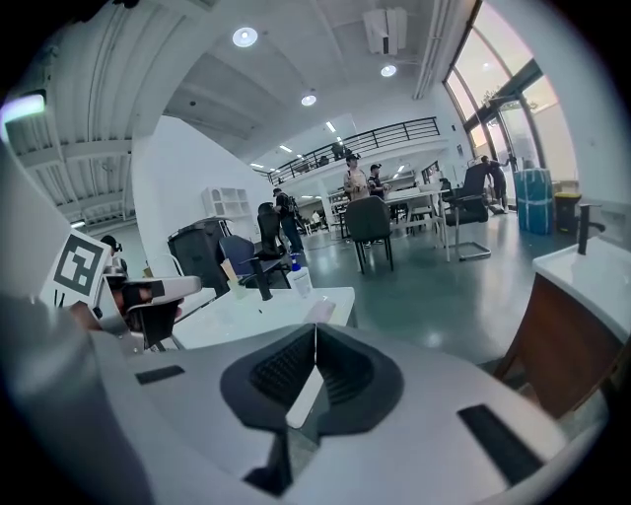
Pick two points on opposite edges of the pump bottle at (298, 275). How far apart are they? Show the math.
Physical size ≈ 12.3 cm
Edge pixels: (291, 261), (308, 295)
Apparent size = √((308 − 291)² + (295 − 261)²) = 38 px
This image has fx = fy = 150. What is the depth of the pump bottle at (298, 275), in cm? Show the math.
Distance = focal length × physical size ÷ apparent size = 150 × 12.3 ÷ 38 = 48.6 cm
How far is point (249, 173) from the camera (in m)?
3.32
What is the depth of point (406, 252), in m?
1.77
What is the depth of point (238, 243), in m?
1.43
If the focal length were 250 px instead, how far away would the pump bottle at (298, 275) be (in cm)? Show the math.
Distance = focal length × physical size ÷ apparent size = 250 × 12.3 ÷ 38 = 80.9 cm
